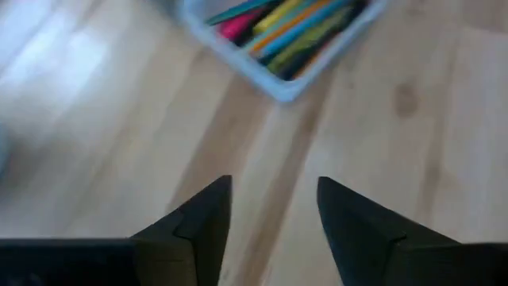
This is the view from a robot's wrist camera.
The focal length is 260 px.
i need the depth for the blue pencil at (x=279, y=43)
24.7 centimeters
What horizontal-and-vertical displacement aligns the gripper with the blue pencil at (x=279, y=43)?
1.2 centimeters right / 6.4 centimeters up
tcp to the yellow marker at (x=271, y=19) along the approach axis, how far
18.8 centimeters
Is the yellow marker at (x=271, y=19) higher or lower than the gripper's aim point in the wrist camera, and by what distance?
8.7 centimeters up
